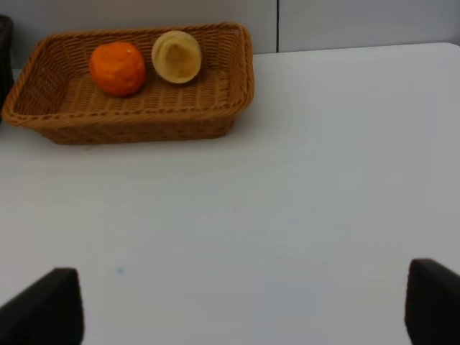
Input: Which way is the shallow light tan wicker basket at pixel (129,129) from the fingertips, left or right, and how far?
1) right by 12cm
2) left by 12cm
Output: 2
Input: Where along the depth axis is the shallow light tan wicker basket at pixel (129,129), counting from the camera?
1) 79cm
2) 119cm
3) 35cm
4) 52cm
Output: 4
